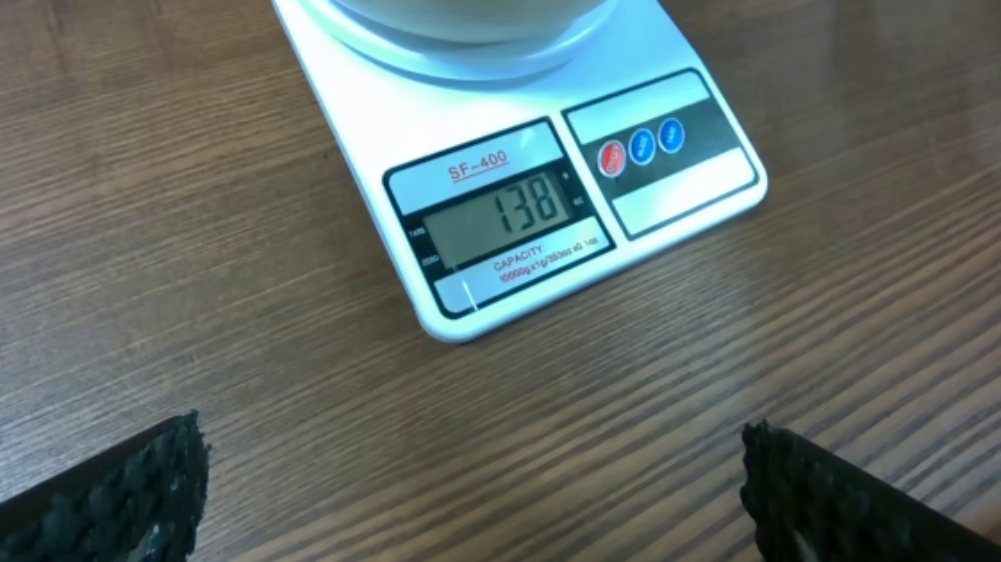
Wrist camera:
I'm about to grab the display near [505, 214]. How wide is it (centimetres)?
1.9 cm

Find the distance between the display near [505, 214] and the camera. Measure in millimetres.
201 mm

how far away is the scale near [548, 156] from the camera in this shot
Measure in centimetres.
21.1 cm

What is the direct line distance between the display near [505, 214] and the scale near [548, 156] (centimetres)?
2.9 cm

